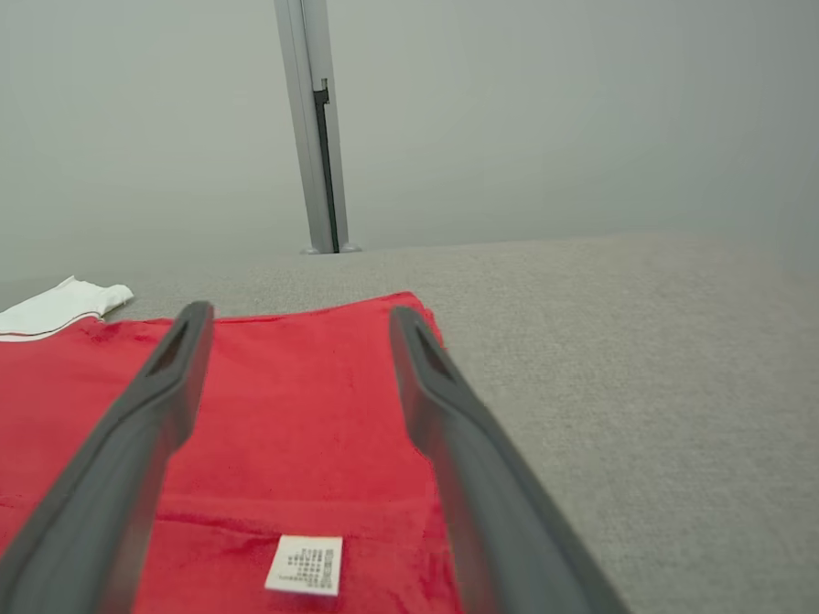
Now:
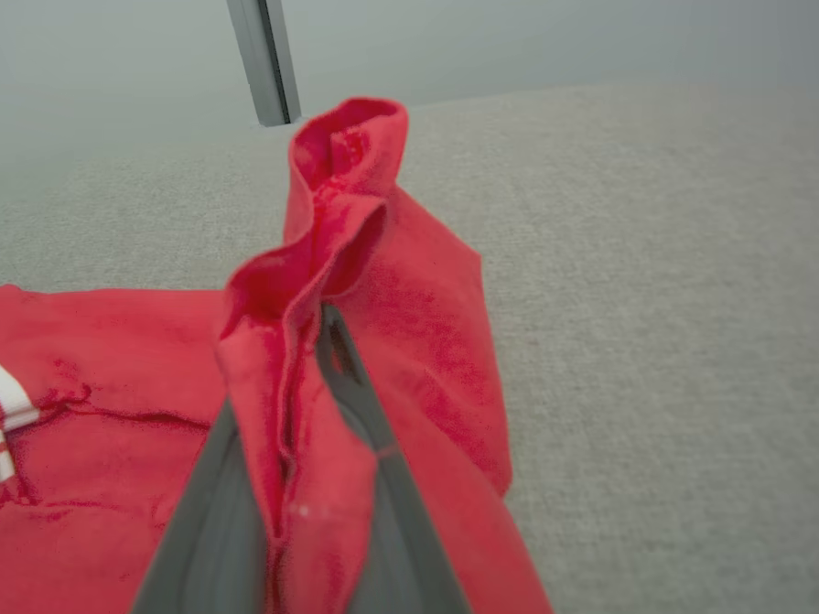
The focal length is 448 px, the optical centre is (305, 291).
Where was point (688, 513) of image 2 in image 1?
[686, 544]
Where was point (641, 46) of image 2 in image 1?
[638, 204]
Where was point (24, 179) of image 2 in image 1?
[139, 281]
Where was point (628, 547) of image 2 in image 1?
[645, 564]
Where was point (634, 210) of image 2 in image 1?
[636, 336]
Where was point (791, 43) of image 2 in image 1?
[768, 205]
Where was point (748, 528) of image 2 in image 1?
[728, 554]
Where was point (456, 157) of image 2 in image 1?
[496, 290]
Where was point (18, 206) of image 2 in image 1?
[141, 302]
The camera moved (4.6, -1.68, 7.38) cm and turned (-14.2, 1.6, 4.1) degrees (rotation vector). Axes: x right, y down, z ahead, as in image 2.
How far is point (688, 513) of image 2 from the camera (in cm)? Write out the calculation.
In image 1: (686, 544)
Lens distortion: too large to triangulate
Estimated depth ≈ 11.9 cm
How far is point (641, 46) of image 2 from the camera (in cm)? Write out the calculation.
In image 1: (638, 204)
Lens distortion: too large to triangulate
Estimated depth ≈ 52.4 cm
